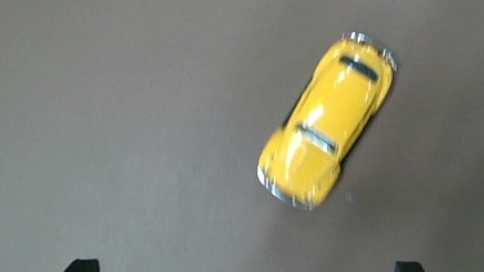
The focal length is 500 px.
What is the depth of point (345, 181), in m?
0.319
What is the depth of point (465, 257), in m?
0.310
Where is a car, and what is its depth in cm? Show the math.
Position in the image: (326, 120)
Edges: (297, 102), (357, 138)
Apparent size = sqrt((357 - 297)^2 + (138 - 102)^2) = 70 px
True size ≈ 4.2 cm
Depth = focal length * true size / apparent size = 500 * 4.2 / 70 = 30.0 cm
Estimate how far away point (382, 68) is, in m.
0.311
